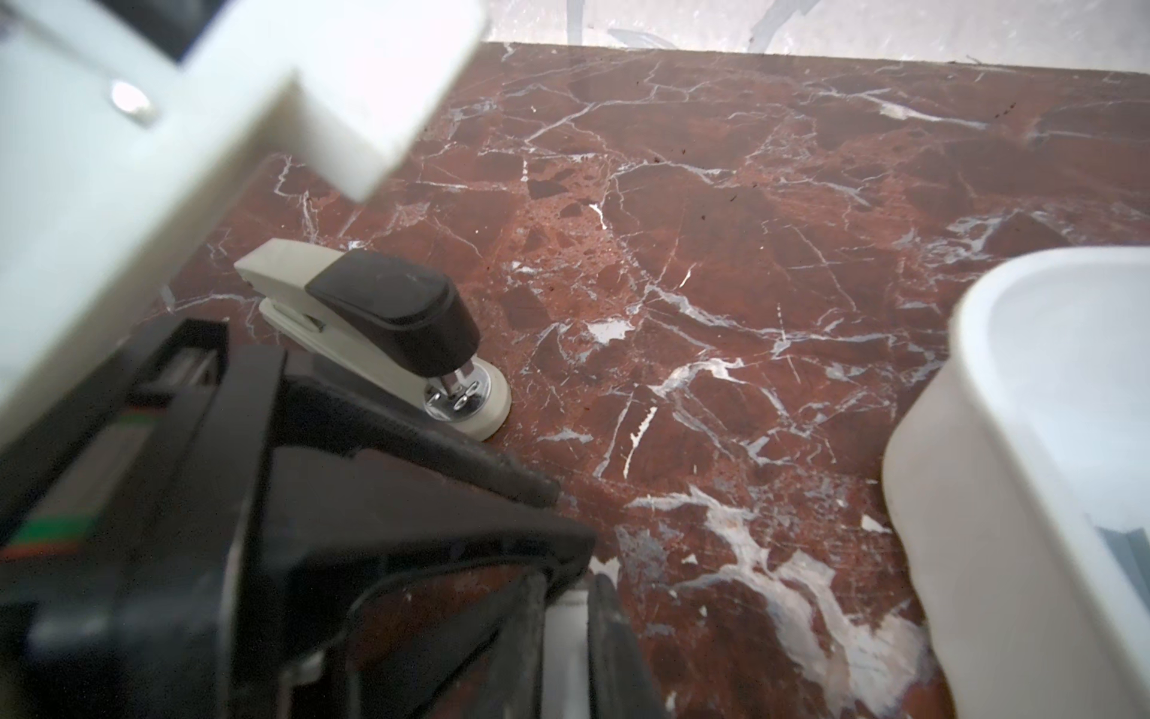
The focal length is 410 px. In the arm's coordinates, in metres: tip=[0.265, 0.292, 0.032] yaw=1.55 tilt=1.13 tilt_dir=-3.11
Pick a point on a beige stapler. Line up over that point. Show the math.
Beige stapler: at (374, 329)
Going straight down, the gripper lands at: (555, 593)
Offset right in the image ≈ -0.058 m
Offset up in the image ≈ 0.072 m
Image right, in the arm's axes = (cos(yaw), sin(yaw)) = (cos(1.55), sin(1.55)) = (0.021, 1.000)
Image up, in the arm's axes = (-sin(yaw), cos(yaw)) = (-1.000, 0.021)
Move = offset right × image right + offset up × image up = -0.058 × (0.021, 1.000) + 0.072 × (-1.000, 0.021) = (-0.073, -0.056) m
Target = tip + move = (0.265, 0.292) + (-0.073, -0.056) = (0.192, 0.236) m
Distance to move = √((-0.073)² + (-0.056)²) = 0.092 m
Lined up already (within 0.02 m)? 0.092 ≥ 0.02, so no
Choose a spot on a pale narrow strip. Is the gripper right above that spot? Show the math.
Pale narrow strip: at (565, 647)
Going straight down, the gripper lands at: (555, 593)
Offset right in the image ≈ 0.002 m
Offset up in the image ≈ -0.010 m
Image right, in the arm's axes = (cos(yaw), sin(yaw)) = (cos(1.55), sin(1.55)) = (0.021, 1.000)
Image up, in the arm's axes = (-sin(yaw), cos(yaw)) = (-1.000, 0.021)
Move = offset right × image right + offset up × image up = 0.002 × (0.021, 1.000) + (-0.010) × (-1.000, 0.021) = (0.010, 0.002) m
Target = tip + move = (0.265, 0.292) + (0.010, 0.002) = (0.275, 0.294) m
Distance to move = √(0.010² + 0.002²) = 0.010 m
Lined up (within 0.02 m)? 0.010 < 0.02, so yes
